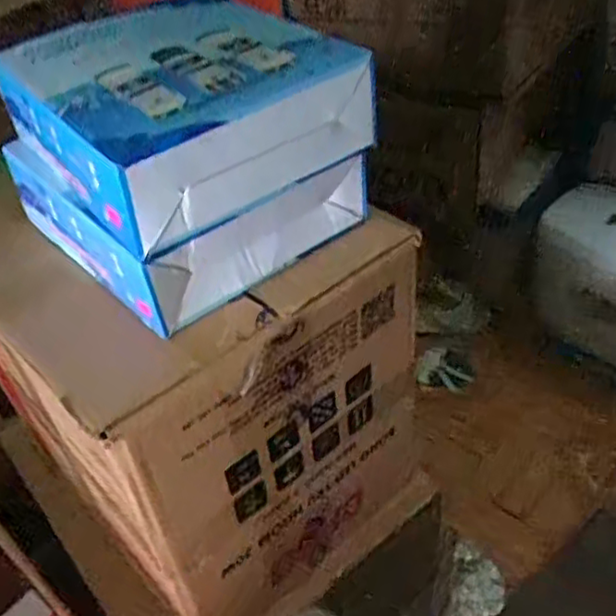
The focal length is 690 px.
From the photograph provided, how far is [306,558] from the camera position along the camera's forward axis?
2.442ft

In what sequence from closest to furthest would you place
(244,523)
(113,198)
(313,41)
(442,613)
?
1. (113,198)
2. (313,41)
3. (244,523)
4. (442,613)

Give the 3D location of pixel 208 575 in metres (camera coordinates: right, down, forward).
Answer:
(-0.091, 0.245, 0.633)

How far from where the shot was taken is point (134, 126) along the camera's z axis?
0.482 m

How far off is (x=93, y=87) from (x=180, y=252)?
6.06 inches

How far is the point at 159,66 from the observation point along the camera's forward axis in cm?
54.8

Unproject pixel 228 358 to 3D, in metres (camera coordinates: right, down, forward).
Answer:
(-0.060, 0.039, 0.524)

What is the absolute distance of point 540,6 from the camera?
0.326 metres

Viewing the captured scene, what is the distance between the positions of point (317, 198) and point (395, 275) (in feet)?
0.341

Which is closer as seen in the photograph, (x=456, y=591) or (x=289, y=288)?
(x=289, y=288)

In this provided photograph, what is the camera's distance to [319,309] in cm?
56.4

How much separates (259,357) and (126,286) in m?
0.120

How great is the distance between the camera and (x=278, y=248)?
1.924 ft

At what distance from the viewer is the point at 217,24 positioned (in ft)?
2.024

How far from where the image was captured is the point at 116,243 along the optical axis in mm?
519

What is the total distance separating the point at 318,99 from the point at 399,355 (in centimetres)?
28.7

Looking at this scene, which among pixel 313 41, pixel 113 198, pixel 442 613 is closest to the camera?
pixel 113 198

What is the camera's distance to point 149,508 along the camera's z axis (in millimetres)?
543

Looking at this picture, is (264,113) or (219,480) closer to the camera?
(264,113)

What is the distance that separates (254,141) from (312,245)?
125 mm

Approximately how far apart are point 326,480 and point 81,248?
0.332 meters

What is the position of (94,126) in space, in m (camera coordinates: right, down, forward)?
(-0.153, -0.130, 0.495)

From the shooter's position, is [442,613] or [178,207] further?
[442,613]
